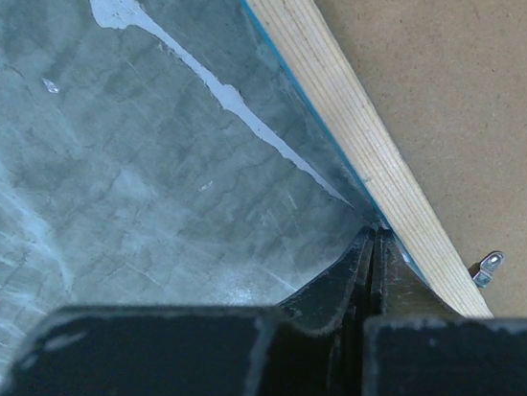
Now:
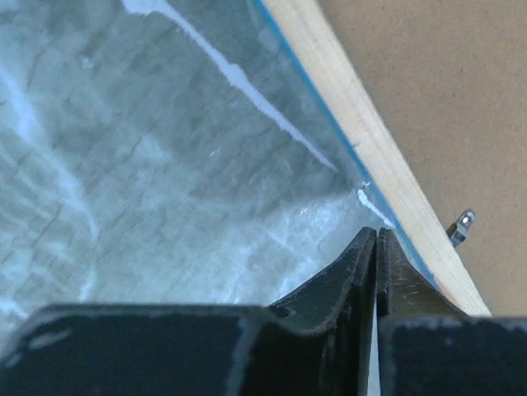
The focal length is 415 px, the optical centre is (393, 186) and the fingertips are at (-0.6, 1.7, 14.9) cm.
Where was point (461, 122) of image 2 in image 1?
[493, 155]
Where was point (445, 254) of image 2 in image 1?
[467, 297]
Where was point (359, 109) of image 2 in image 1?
[372, 140]
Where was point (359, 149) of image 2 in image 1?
[371, 184]
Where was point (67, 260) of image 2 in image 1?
[36, 311]
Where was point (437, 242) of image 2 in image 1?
[458, 285]
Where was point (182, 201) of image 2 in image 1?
[170, 242]
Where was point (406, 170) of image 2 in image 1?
[426, 207]
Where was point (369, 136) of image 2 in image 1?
[382, 169]
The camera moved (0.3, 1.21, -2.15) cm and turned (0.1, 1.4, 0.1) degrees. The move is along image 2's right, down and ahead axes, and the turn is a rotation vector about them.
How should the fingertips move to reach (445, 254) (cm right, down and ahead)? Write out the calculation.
Match in image 1: (467, 297)
Lens distortion: small
Corrected for the turn = (467, 297) rotated by (-0.1, -1.4, -0.1) degrees = (457, 297)
Parallax in y = 297 - 254 = 43 px
Pixels from centre = 297 - 186 = 111 px
Depth = (focal length · move down - pixels from centre · move ahead) / parallax = (415 · 1.21 - 111 · (-2.15)) / 43 = (502.15 - (-238.65)) / 43 = 740.8 / 43 = 17.2 cm
Right of the camera = (x - centre x) · depth / focal length = (445 - 393) · 17.2 / 415 = 2.2 cm
Down from the camera = (y - centre y) · depth / focal length = (254 - 186) · 17.2 / 415 = 2.8 cm
Offset = (right, down, depth) - fingertips = (2.2, 2.8, 17.2) - (-0.6, 1.7, 14.9) = (2.8, 1.1, 2.3) cm
If I closed now, would that point be between the fingertips? no
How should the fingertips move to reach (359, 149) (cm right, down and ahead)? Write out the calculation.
Match in image 1: (371, 184)
Lens distortion: small
Corrected for the turn = (371, 184) rotated by (-0.1, -1.4, -0.1) degrees = (361, 185)
Parallax in y = 185 - 149 = 36 px
Pixels from centre = 185 - 186 = -1 px
Depth = (focal length · move down - pixels from centre · move ahead) / parallax = (415 · 1.21 - (-1) · (-2.15)) / 36 = (502.15 - 2.15) / 36 = 500 / 36 = 13.9 cm
Right of the camera = (x - centre x) · depth / focal length = (359 - 393) · 13.9 / 415 = -1.1 cm
Down from the camera = (y - centre y) · depth / focal length = (149 - 186) · 13.9 / 415 = -1.2 cm
Offset = (right, down, depth) - fingertips = (-1.1, -1.2, 13.9) - (-0.6, 1.7, 14.9) = (-0.5, -2.9, -1.0) cm
If I closed now, would that point be between the fingertips? no
